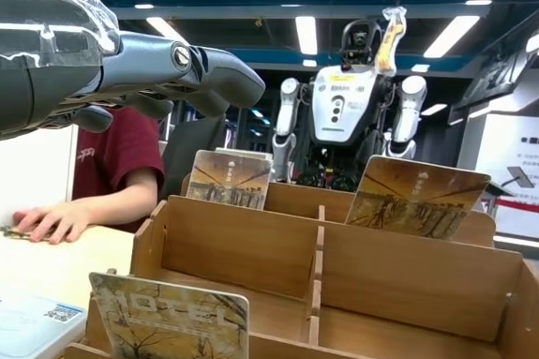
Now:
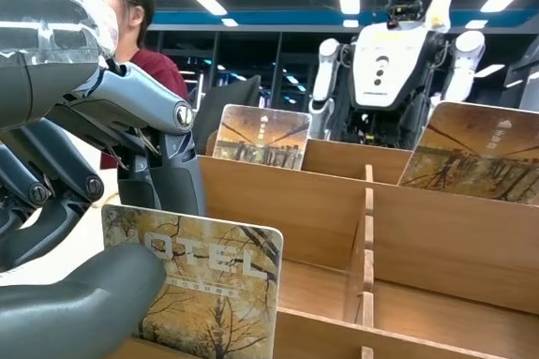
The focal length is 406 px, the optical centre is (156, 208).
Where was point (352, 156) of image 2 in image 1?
[308, 197]
